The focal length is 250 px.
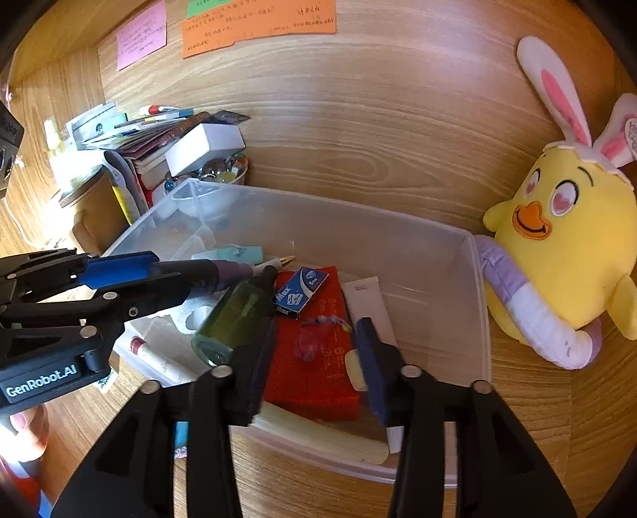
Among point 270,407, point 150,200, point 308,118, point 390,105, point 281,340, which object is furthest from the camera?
point 150,200

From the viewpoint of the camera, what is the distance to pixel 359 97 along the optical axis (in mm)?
201

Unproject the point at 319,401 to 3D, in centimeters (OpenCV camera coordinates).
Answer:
(0.3, 7.6, 12.2)

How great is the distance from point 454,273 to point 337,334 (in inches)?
3.93

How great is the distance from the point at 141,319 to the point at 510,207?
1.132 ft

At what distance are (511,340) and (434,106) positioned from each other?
0.232 m

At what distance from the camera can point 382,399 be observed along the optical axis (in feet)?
0.232

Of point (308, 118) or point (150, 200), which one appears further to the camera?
point (150, 200)

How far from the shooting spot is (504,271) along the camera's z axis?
126mm

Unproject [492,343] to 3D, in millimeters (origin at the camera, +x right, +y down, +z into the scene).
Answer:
(157, 68, 166)

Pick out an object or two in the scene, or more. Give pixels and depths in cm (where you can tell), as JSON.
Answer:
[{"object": "red booklet", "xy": [315, 358], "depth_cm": 14.4}, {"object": "clear plastic bin", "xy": [473, 319]}, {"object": "blue staple box", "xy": [301, 291], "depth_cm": 18.9}, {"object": "yellow chick plush", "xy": [565, 246]}, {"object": "green bottle", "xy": [234, 319], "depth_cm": 14.4}]

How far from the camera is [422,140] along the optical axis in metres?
0.208

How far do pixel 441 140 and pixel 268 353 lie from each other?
240 mm

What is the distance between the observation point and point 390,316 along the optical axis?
0.190 m

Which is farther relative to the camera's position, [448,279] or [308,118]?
[308,118]

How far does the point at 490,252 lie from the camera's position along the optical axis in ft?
0.462

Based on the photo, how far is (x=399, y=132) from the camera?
211 mm

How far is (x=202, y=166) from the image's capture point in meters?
0.254
